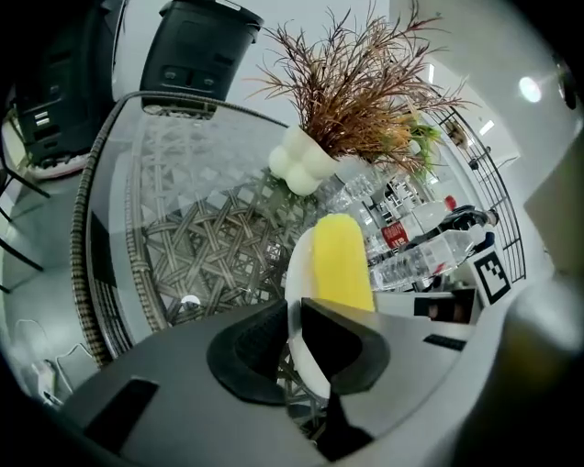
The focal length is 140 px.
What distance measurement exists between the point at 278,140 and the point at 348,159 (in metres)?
0.21

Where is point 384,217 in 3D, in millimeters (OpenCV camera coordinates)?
(2922, -491, 3889)

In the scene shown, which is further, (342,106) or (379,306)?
(379,306)

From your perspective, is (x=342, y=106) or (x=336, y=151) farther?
(x=336, y=151)

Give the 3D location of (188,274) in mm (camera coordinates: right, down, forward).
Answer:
(-86, 35, 98)

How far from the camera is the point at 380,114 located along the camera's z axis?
0.10 meters

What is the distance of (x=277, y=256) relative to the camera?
0.16m

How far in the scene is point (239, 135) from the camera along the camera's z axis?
22.0cm

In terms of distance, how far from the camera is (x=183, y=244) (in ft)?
0.34

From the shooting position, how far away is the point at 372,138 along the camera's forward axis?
12.5 cm

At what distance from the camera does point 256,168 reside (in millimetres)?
210

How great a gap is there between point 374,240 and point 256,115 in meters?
0.47

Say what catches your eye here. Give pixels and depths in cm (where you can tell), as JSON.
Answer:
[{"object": "plate", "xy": [300, 315]}, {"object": "corn", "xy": [340, 265], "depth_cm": 11.5}, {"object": "white pot", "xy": [301, 162], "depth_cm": 17.5}]

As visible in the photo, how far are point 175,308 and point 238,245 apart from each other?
0.08 metres

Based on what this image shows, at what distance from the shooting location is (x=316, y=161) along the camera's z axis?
0.17 metres

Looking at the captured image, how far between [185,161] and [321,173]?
0.18 meters

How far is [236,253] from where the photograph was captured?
0.436 ft

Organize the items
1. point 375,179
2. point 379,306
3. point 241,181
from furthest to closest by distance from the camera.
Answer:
point 375,179 → point 241,181 → point 379,306
